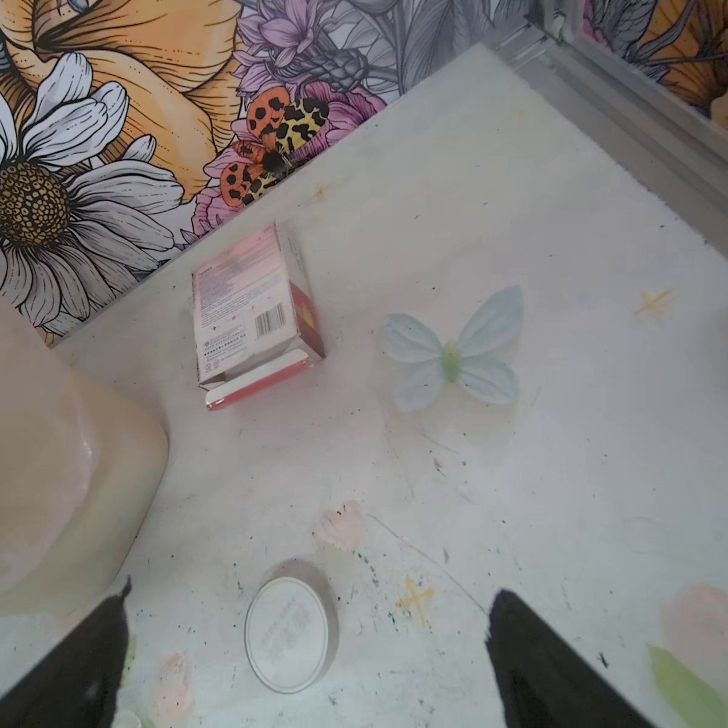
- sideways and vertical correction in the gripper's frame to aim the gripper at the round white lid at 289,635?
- It's 0.012 m left and 0.176 m down.
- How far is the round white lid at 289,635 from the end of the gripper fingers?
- My estimate: 0.208 m.
